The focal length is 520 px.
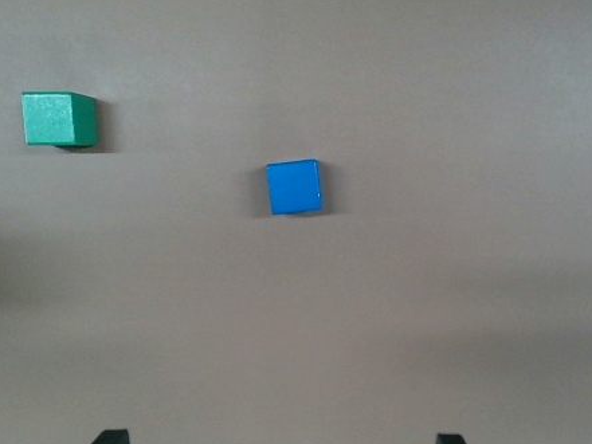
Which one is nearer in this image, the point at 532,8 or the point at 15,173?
the point at 532,8

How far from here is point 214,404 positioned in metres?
0.592

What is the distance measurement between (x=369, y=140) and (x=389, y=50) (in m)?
0.092

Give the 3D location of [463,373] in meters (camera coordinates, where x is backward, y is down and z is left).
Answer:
(-0.571, 0.173, -0.191)

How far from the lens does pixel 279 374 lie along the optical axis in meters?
0.584

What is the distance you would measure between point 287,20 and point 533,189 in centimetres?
31.1

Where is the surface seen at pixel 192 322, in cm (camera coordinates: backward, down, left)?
(-58.3, 11.3, 11.6)

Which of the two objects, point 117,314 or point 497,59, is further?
point 117,314

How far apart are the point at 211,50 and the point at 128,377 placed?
0.373 metres

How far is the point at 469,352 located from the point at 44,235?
1.602ft

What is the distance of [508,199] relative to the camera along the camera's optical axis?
1.796 feet

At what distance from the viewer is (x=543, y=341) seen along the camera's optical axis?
0.562 m

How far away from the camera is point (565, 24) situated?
525 mm

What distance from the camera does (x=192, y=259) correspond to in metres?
0.575

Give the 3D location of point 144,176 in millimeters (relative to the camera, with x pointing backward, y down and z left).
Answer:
(-568, -48, 162)

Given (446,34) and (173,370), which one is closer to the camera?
(446,34)

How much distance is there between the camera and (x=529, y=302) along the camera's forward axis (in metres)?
0.558

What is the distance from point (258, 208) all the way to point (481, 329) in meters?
0.281

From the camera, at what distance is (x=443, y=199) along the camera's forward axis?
55.2 centimetres

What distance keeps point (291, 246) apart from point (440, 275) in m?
0.166

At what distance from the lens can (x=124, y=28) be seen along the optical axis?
21.72 inches
